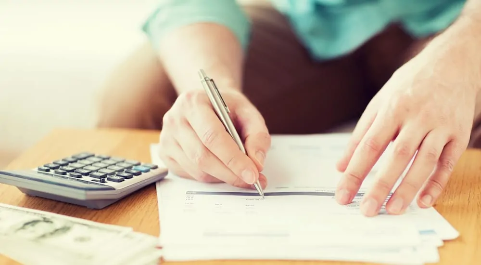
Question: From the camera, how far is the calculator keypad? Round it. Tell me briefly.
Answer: About 69 cm.

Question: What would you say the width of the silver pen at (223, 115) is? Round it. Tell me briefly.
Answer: Close to 1 cm.

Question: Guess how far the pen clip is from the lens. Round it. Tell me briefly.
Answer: Its depth is about 70 cm.

